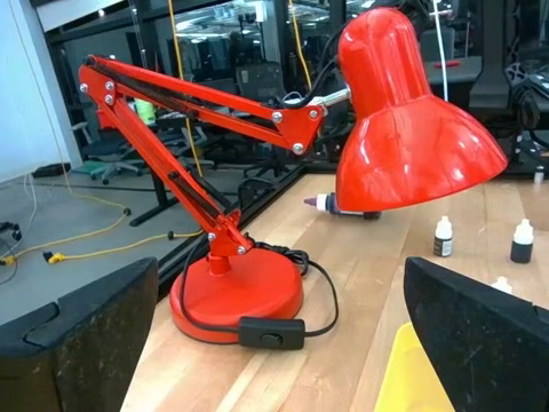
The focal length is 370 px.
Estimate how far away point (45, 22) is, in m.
3.23
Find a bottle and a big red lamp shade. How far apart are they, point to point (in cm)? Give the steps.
Bottle: at (519, 255), depth ≈ 40.4 cm
Big red lamp shade: at (421, 153), depth ≈ 23.9 cm
Gap in the image plane ≈ 20.5 cm
Depth gap = 40.4 − 23.9 = 16.5 cm
Straight-line distance = √(gap in the image plane² + depth gap²) = √(20.5² + 16.5²) = 26.3 cm
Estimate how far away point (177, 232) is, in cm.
258.8
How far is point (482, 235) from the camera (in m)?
0.47
